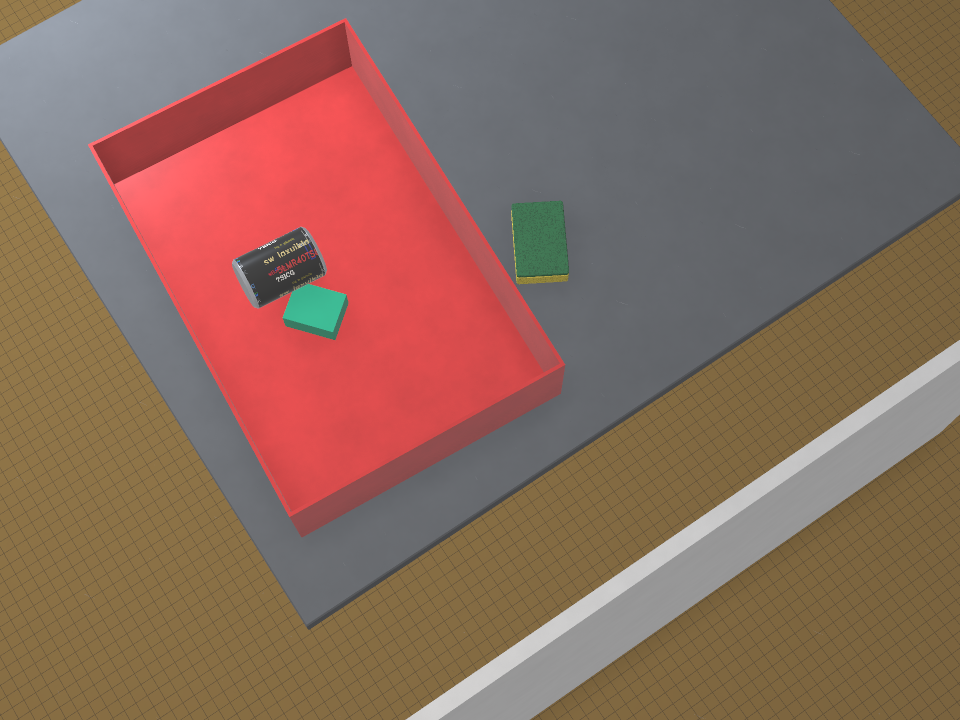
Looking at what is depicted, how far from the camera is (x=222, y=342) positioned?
194.1 cm

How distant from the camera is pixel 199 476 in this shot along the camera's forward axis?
261.8 centimetres

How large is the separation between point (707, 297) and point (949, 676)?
98.2 cm

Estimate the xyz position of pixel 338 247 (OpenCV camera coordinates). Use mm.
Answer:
(-201, -160, 1988)

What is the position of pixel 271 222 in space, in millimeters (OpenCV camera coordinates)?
(-298, -197, 2001)

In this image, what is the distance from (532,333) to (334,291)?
0.284 meters

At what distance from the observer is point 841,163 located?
2030 mm

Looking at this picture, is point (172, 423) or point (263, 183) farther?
point (172, 423)

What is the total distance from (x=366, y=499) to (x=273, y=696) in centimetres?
77.9

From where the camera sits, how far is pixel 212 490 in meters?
2.609

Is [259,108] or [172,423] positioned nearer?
[259,108]

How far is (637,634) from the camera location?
7.520ft

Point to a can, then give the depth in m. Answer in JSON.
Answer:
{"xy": [279, 267], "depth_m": 1.867}

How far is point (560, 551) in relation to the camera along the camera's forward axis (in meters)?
2.566

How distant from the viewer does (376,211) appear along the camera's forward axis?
200.6 centimetres

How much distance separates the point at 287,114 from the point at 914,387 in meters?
0.977

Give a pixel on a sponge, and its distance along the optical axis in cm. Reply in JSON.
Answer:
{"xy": [539, 242], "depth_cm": 195.8}

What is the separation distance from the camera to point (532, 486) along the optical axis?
8.554ft

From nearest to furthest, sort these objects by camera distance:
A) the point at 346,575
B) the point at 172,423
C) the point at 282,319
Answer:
the point at 346,575, the point at 282,319, the point at 172,423
